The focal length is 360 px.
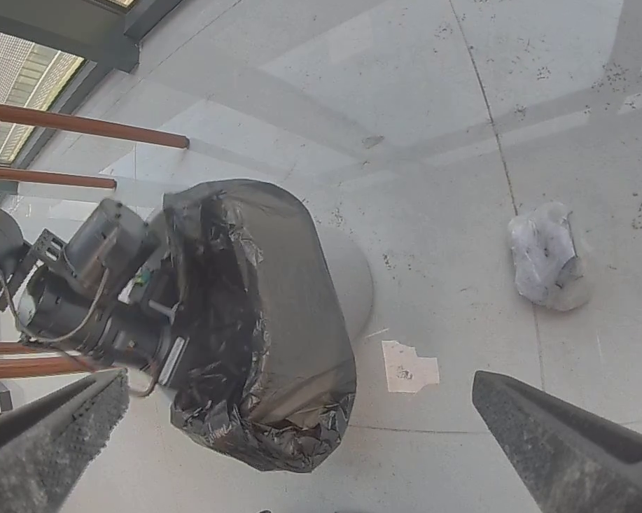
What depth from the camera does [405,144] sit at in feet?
1.513

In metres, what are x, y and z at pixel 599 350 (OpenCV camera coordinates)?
(0.307, 0.112, 0.345)

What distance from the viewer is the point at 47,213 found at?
4.205 feet

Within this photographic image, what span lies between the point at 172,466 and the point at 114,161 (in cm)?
81.8

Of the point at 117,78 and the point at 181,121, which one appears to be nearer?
the point at 181,121

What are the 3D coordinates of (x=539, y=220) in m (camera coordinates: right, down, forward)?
(0.215, -0.030, 0.327)

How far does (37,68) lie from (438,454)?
1.513 m

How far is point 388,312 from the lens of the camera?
484 mm

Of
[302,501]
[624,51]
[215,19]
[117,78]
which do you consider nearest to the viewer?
[624,51]

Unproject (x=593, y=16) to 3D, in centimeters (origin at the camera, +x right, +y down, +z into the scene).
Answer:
(33.3, -27.2, 31.4)

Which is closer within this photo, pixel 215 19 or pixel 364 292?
pixel 364 292

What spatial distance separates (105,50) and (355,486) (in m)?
1.116

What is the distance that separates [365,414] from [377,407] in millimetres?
23

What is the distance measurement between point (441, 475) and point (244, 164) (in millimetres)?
573

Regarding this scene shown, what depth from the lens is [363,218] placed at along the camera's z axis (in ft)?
1.638

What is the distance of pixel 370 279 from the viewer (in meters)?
0.491

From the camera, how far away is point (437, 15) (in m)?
0.419

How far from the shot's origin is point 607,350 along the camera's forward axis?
34.0 centimetres

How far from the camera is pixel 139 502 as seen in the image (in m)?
0.905

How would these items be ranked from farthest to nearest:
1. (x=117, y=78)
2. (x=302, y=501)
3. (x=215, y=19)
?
(x=117, y=78)
(x=215, y=19)
(x=302, y=501)

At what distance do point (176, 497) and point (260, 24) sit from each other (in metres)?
1.091

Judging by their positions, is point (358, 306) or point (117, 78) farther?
point (117, 78)

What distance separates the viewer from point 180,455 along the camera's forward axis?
2.513ft
